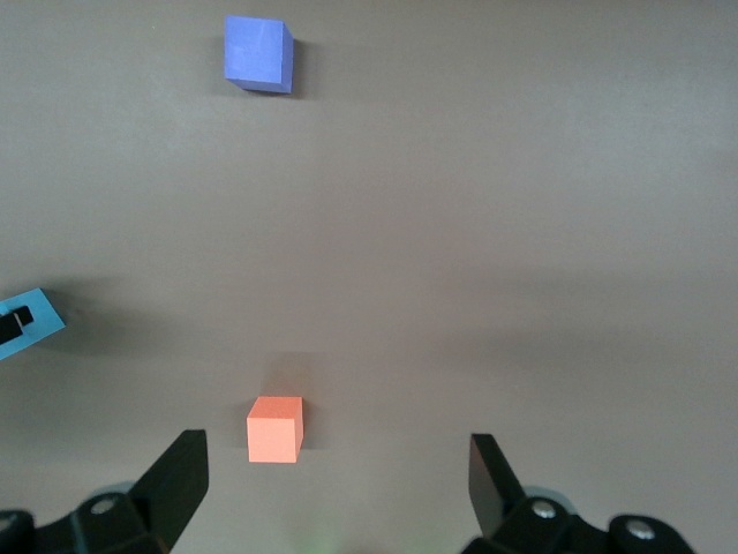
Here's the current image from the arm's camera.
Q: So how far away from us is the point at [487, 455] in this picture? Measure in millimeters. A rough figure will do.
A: 130
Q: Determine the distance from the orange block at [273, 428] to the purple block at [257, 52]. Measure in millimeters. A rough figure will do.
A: 431
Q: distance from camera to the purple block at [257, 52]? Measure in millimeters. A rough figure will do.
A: 453
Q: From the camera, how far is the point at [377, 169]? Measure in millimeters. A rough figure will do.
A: 540
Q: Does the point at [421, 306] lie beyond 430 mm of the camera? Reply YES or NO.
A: YES.
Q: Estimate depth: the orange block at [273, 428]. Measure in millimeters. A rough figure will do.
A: 556
